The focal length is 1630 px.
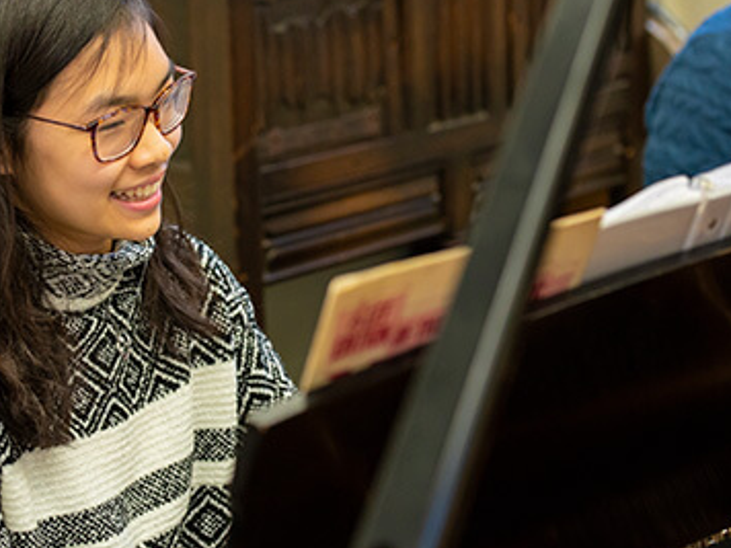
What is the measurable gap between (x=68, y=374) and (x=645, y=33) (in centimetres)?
272

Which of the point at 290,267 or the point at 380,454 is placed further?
the point at 290,267

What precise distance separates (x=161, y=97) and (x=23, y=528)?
1.50 ft

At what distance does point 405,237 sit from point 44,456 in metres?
2.10

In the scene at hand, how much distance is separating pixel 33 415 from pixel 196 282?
0.93 ft

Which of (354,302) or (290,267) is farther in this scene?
(290,267)

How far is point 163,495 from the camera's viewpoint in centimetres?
174

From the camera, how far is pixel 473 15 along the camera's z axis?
3.69m

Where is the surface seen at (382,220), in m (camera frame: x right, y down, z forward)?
(0.04, -0.12, 3.62)

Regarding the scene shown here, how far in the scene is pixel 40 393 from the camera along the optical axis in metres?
1.61

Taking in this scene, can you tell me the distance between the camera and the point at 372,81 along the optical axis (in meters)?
3.53

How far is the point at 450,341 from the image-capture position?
0.67m

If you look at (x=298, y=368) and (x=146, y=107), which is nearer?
(x=146, y=107)

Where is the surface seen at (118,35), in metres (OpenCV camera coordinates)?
(-0.25, -0.24, 1.64)

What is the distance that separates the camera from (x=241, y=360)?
6.03 ft

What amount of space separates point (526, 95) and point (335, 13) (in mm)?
2767

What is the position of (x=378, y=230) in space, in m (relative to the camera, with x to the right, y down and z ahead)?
(0.03, -0.10, 3.62)

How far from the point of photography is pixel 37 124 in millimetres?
1624

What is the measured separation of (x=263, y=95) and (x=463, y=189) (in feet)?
2.25

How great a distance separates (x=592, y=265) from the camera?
133cm

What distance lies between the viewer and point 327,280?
408cm

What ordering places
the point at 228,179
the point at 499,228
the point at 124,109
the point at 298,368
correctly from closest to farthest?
the point at 499,228 → the point at 124,109 → the point at 228,179 → the point at 298,368

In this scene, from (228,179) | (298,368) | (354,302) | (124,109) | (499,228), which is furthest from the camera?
(298,368)
